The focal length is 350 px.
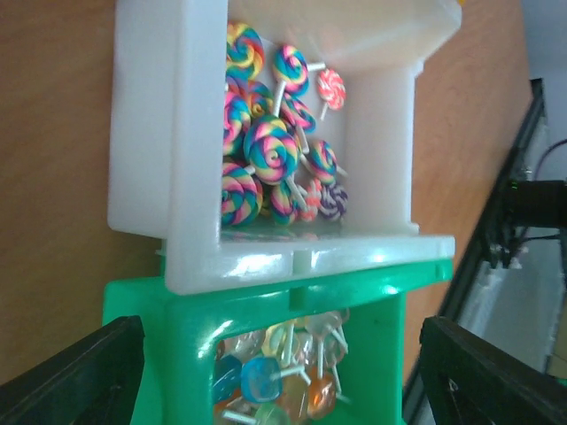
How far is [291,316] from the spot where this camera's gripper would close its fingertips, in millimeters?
9

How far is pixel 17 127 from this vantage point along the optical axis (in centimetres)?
11.1

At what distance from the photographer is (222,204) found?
0.144 metres

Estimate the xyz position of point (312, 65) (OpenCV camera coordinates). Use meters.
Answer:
(0.019, -0.087, 0.203)

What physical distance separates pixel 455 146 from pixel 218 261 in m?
0.379

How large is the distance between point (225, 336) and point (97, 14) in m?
0.124

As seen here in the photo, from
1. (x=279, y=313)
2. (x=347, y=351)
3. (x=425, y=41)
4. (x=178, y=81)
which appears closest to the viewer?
(x=178, y=81)

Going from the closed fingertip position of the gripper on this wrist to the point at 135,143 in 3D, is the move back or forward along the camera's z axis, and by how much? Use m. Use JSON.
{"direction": "forward", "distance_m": 0.019}

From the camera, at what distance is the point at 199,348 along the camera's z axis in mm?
85

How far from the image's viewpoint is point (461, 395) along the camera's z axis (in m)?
0.078

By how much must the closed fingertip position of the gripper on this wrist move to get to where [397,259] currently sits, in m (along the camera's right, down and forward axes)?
(0.044, -0.017, 0.037)

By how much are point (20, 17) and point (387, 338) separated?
22.4 cm

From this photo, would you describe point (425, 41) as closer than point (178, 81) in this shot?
No

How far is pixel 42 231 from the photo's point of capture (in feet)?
0.383

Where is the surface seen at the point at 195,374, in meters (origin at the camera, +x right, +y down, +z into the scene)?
(-0.021, 0.039, 0.085)

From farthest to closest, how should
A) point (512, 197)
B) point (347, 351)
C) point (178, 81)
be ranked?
point (512, 197) → point (347, 351) → point (178, 81)

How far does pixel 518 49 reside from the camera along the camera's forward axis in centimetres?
57.1

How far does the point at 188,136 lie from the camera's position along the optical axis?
0.074 metres

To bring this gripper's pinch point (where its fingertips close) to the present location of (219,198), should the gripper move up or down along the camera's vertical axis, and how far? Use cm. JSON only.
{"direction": "up", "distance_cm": 3.8}

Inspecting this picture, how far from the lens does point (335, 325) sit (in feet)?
0.680

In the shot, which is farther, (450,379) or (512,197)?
(512,197)

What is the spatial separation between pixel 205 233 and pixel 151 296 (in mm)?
30

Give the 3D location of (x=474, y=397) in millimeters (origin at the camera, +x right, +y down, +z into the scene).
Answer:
(39, 37, 69)

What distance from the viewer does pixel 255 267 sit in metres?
0.086

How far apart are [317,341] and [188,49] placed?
16.9 cm

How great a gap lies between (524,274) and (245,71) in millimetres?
684

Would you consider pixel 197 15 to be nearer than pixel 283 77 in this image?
Yes
